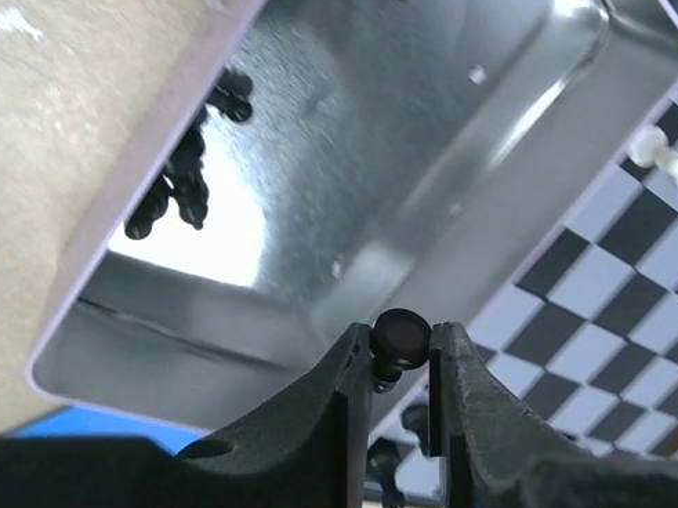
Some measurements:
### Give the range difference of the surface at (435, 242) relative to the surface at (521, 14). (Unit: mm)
The distance from the camera to the surface at (435, 242) minus the distance to the surface at (521, 14) comes out to 43 millimeters.

